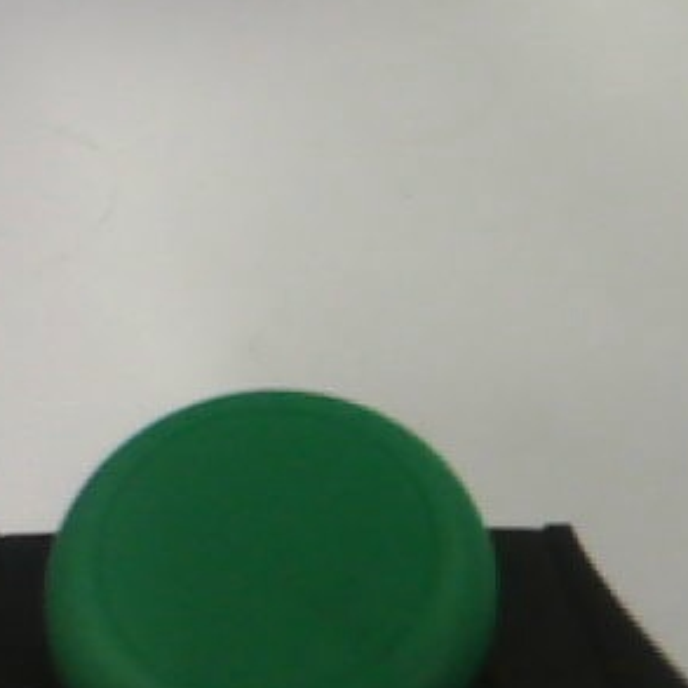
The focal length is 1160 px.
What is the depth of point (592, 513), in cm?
18.9
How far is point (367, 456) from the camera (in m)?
0.102
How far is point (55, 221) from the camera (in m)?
0.252
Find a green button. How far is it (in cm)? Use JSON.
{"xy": [271, 585], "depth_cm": 9.3}
